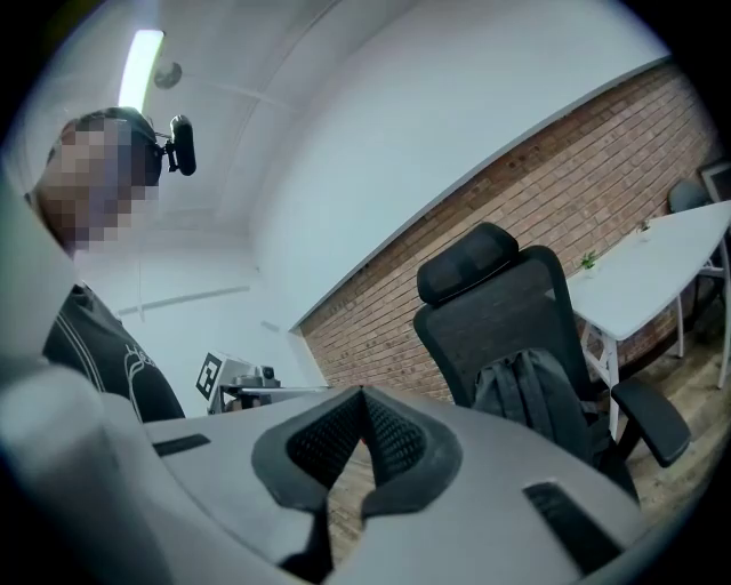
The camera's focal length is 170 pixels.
The z-distance from the camera to the surface at 284,309 is 1.75 m.
The surface at 262,250 has a depth from the camera of 1.87 m.
Of the surface at 358,238 and the surface at 244,290, the camera is closer to the surface at 358,238.
Looking at the surface at 267,177 and the surface at 243,161, what sits nearer the lens is the surface at 243,161.
The depth of the surface at 305,304 is 1.52 m.
